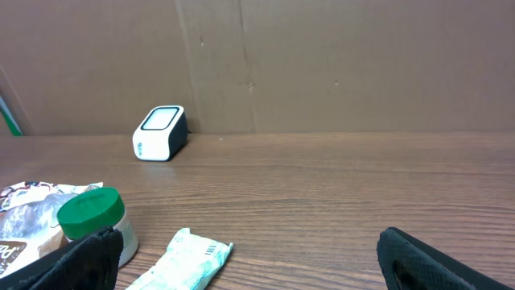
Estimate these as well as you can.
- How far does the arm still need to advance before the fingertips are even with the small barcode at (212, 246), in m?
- 0.158 m
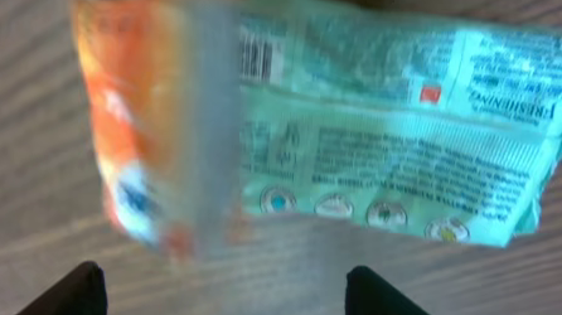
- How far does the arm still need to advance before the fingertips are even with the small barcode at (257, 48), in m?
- 0.044 m
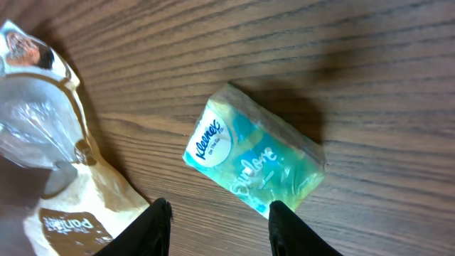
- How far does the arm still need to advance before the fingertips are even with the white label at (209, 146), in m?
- 0.043 m
